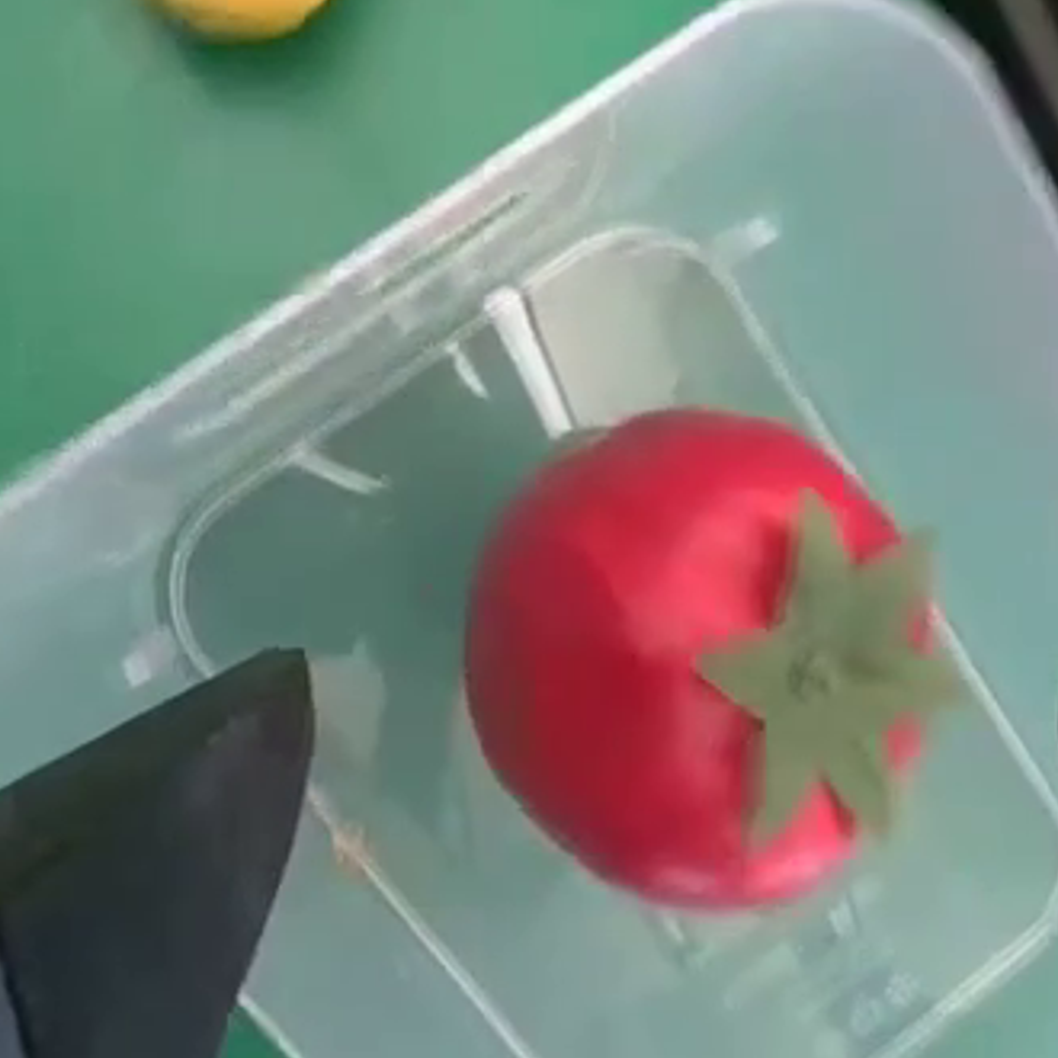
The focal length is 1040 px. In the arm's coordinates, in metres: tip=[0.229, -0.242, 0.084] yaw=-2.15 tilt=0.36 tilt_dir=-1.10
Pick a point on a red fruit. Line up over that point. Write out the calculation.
Red fruit: at (697, 562)
Going straight down, the gripper lands at: (659, 673)
Error right in the picture ≈ 0.005 m
Error up in the picture ≈ 0.013 m
Picture right, in the arm's axes = (cos(yaw), sin(yaw)) = (cos(-2.15), sin(-2.15)) = (-0.547, -0.837)
Picture up, in the arm's axes = (-sin(yaw), cos(yaw)) = (0.837, -0.547)
Move = error right × picture right + error up × picture up = 0.005 × (-0.547, -0.837) + 0.013 × (0.837, -0.547) = (0.008, -0.011) m
Goal = tip + move = (0.229, -0.242) + (0.008, -0.011) = (0.237, -0.253) m
Length of the move = √(0.008² + (-0.011)²) = 0.014 m
Lined up before moving (within 0.02 m)? 0.014 < 0.02, so yes
